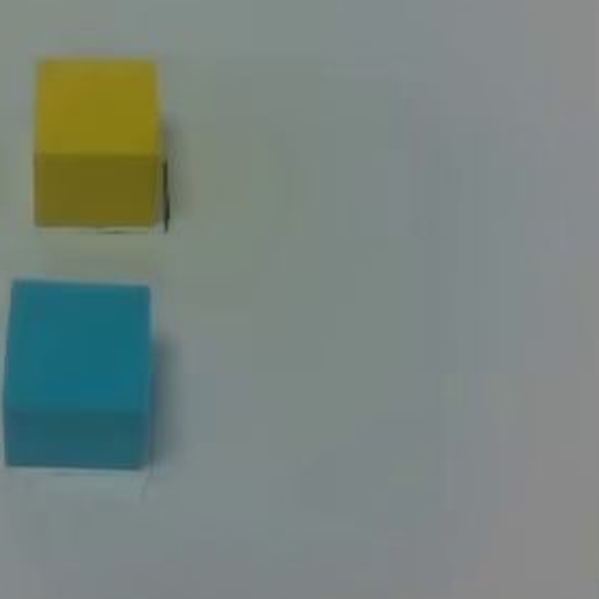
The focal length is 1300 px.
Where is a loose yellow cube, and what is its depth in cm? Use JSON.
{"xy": [99, 142], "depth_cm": 34.0}
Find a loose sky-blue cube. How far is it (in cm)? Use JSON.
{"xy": [78, 374], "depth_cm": 29.9}
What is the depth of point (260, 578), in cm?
30.2
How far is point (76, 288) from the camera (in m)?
0.311
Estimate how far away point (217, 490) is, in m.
0.315
